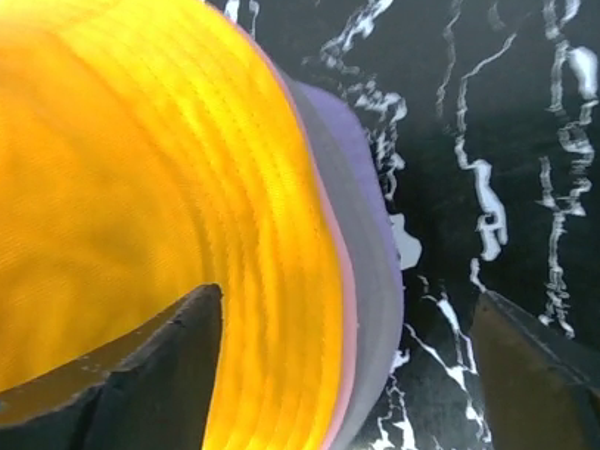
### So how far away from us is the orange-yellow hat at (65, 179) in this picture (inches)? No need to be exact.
Approx. 6 in

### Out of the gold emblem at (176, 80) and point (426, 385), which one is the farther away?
Not in frame

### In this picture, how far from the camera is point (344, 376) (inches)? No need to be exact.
Approx. 8 in

